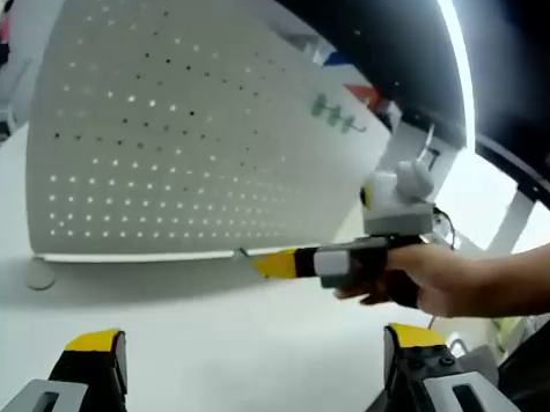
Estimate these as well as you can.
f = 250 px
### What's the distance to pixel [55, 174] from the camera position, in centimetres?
19.4 cm.

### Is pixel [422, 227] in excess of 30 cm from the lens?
No.

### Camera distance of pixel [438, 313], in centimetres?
18.8 cm.

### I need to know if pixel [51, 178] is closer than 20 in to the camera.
Yes.

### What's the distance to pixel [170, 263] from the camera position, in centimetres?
36.2 cm.

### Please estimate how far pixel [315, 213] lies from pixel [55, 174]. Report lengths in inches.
20.1 in.

